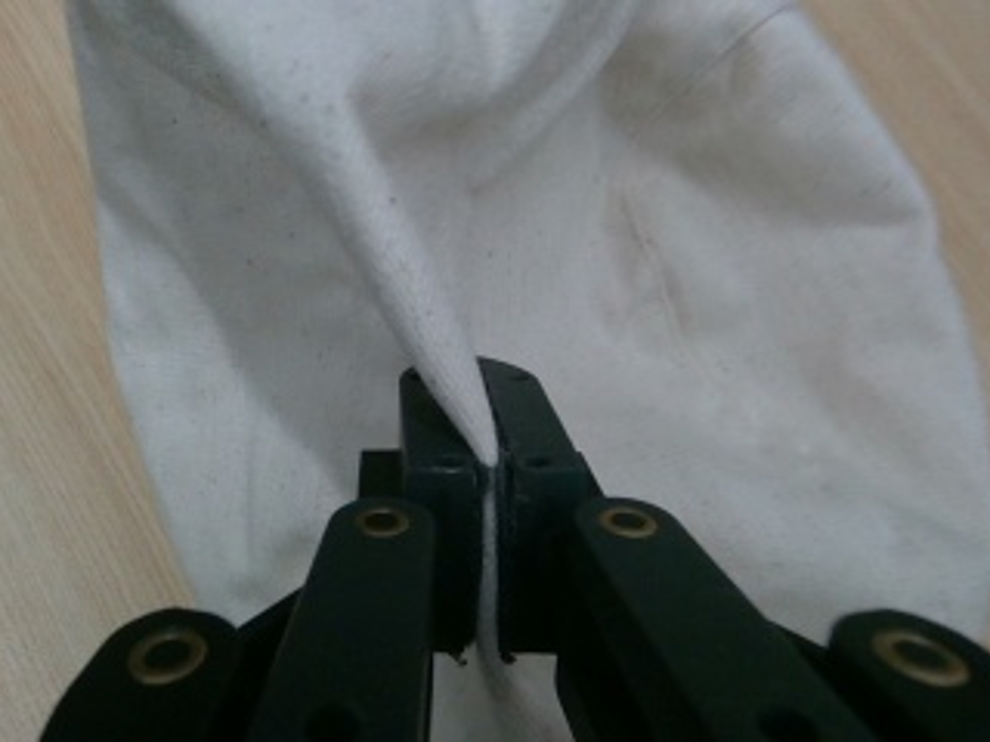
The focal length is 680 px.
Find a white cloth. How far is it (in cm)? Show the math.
Location: (586, 190)
Edges: (112, 318), (960, 318)
Size in pixels = 960 - 112 = 848 px
Actual size ≈ 22.0 cm
Depth = focal length · actual size / size in pixels = 680 · 22.0 / 848 = 17.6 cm
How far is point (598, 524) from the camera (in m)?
0.071
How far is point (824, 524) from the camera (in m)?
0.168
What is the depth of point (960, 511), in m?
0.168
